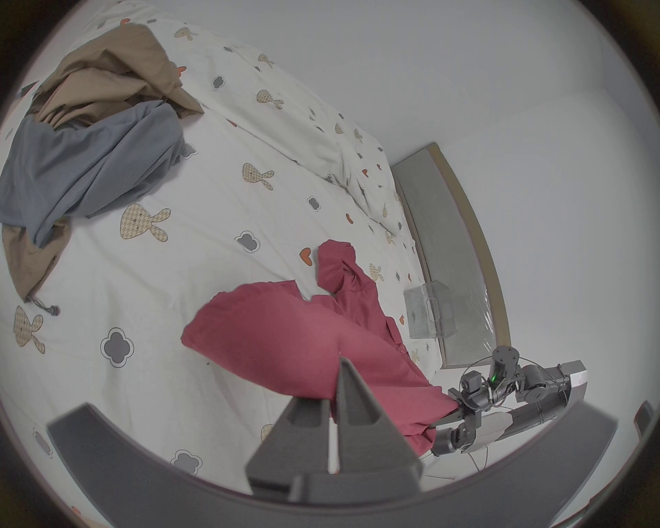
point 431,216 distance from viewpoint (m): 1.043
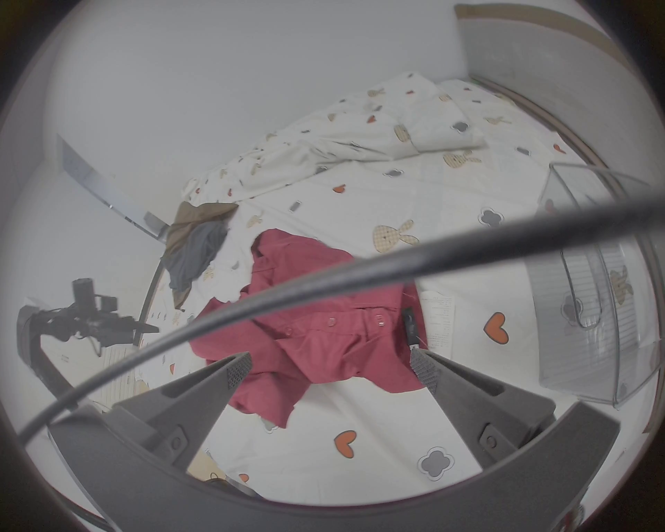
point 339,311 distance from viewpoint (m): 0.215
